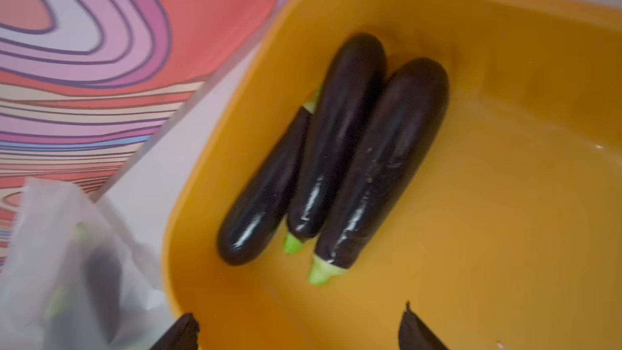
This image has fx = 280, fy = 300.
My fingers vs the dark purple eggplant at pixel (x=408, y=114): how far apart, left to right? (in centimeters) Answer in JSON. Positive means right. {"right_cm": 6.5}
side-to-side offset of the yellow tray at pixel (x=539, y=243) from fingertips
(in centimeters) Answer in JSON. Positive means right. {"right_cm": 13.2}
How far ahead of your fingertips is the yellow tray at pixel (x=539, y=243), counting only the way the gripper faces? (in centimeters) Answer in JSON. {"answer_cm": 5.8}
